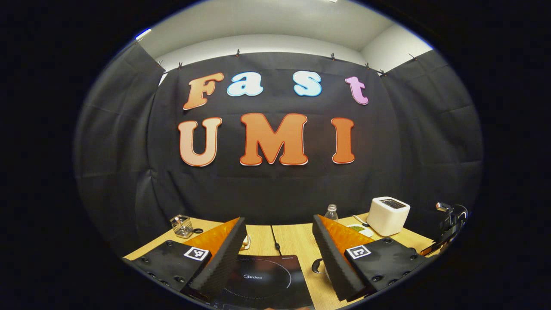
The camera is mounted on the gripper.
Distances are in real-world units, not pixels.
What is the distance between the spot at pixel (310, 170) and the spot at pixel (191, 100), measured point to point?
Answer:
About 91.2 centimetres apart.
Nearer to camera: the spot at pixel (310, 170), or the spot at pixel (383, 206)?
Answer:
The spot at pixel (383, 206) is nearer the lens.
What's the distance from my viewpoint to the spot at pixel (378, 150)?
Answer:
The depth is 71.6 centimetres.
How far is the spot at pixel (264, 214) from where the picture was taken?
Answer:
About 72.6 centimetres.
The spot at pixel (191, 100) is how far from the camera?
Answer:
I'd estimate 73.7 centimetres.
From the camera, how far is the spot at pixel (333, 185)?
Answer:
71.3 centimetres from the camera.
